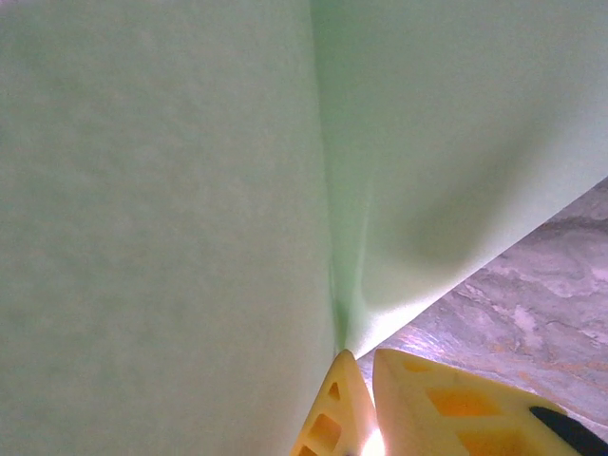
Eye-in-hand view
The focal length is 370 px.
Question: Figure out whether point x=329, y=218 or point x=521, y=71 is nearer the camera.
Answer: point x=521, y=71

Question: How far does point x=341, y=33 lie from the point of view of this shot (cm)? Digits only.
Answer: 8

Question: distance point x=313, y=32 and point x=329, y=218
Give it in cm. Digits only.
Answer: 5

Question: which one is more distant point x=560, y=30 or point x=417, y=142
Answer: point x=417, y=142

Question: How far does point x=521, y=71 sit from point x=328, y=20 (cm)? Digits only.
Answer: 4

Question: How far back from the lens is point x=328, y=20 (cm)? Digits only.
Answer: 8

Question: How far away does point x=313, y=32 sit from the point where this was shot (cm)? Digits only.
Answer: 8

